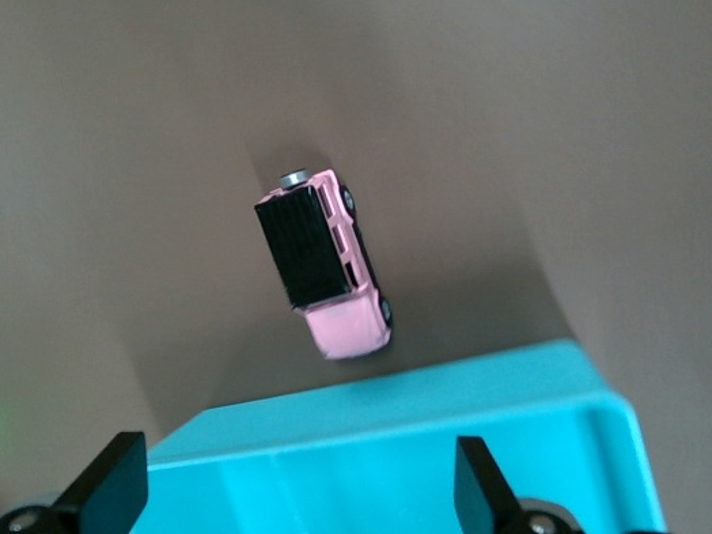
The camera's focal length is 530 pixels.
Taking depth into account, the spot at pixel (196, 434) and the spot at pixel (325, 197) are 7.1 in apart.
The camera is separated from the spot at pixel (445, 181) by 13.0 in.
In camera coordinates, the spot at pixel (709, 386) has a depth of 12.8 in.
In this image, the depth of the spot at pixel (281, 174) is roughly 13.9 in.
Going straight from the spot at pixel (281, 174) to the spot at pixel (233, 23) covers 4.0 in.
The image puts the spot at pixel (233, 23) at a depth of 13.2 in.
